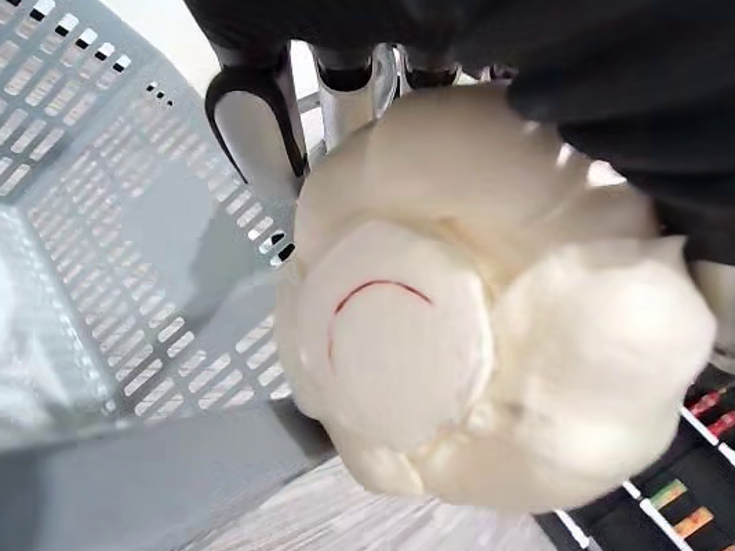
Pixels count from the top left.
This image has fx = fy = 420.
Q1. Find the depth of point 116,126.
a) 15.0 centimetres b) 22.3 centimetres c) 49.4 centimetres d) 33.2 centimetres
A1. d

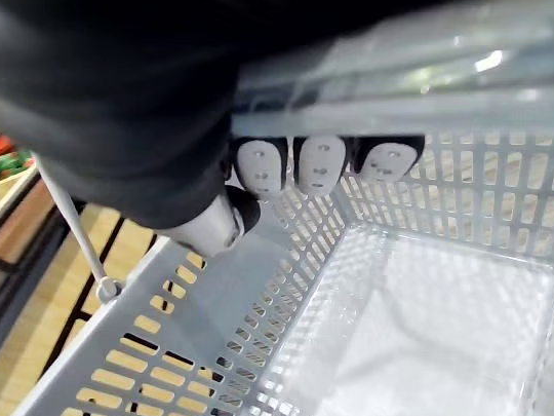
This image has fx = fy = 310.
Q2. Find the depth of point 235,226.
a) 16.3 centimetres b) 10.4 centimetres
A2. b

